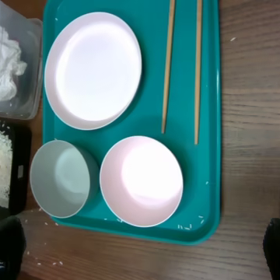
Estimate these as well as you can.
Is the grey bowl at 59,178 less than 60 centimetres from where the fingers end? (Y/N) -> Y
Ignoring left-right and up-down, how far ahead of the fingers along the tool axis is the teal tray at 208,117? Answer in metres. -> About 0.252 metres along the axis.
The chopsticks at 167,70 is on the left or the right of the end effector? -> Pretty sure it's right.
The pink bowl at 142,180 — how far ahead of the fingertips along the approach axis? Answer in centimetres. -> 24.1 centimetres in the pointing direction.
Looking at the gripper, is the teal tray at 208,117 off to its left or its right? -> Going by the photo, right.
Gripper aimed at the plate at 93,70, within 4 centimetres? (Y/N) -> N
